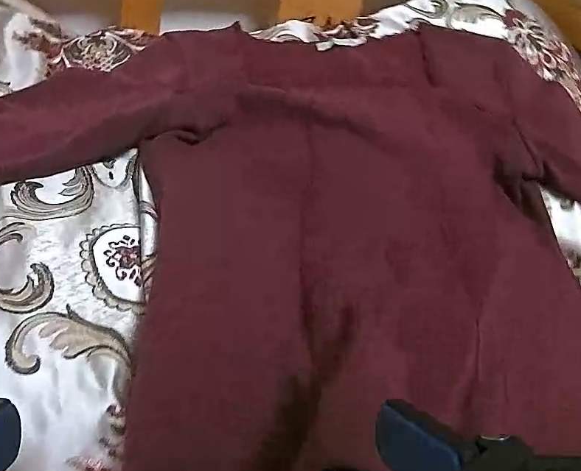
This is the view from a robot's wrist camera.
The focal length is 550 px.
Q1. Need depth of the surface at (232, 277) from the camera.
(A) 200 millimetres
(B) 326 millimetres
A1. B

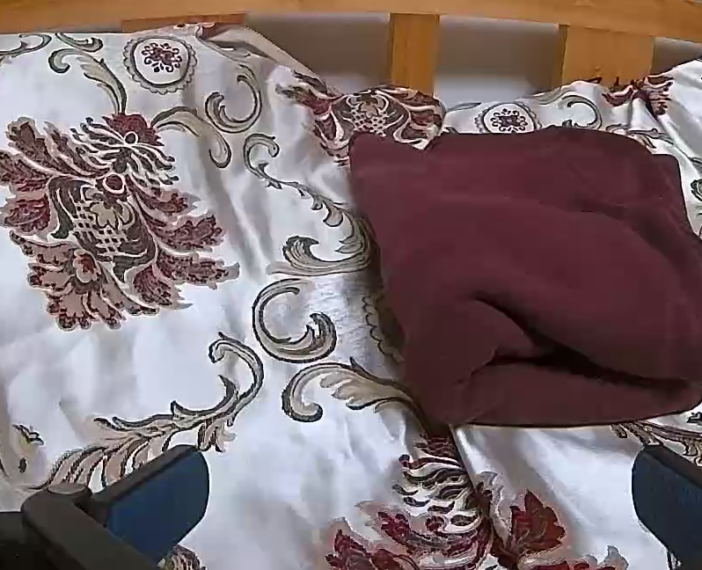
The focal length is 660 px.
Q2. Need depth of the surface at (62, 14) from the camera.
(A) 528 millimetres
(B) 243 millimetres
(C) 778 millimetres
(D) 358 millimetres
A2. A

